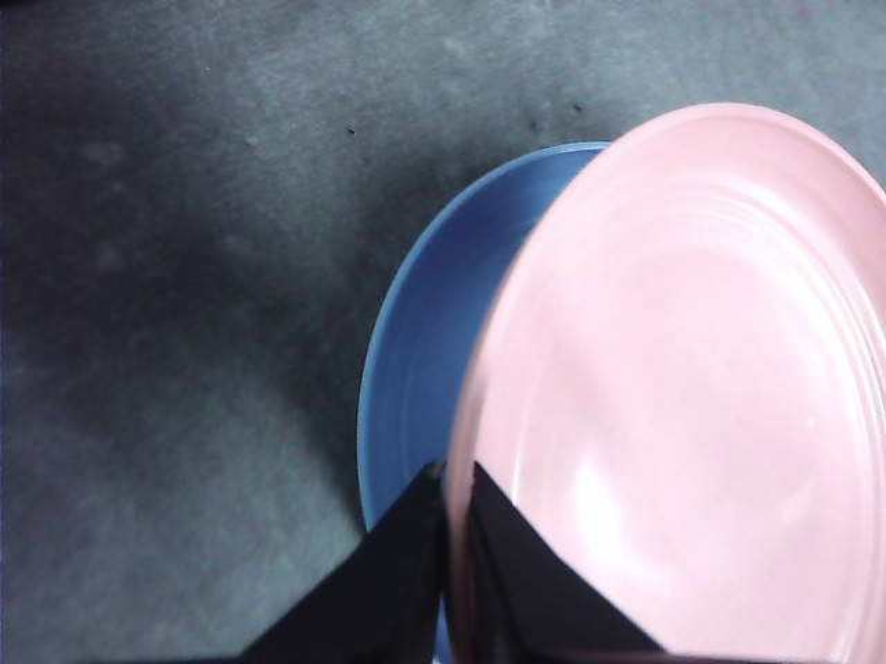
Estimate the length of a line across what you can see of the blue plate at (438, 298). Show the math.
Physical size ~ 11.4 cm
Edge pixels: (360, 482), (530, 154)
Size in the image = sqrt((530 - 360)**2 + (482 - 154)**2) = 369 px
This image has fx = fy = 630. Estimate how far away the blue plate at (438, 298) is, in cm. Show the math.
Distance = focal length * physical size / size in the image = 630 * 11.4 / 369 = 19.5 cm
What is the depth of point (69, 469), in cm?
17.0
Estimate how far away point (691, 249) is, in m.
0.176
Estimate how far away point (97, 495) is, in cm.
17.1
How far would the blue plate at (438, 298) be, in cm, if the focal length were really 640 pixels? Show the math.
Distance = focal length * physical size / size in the image = 640 * 11.4 / 369 = 19.8 cm
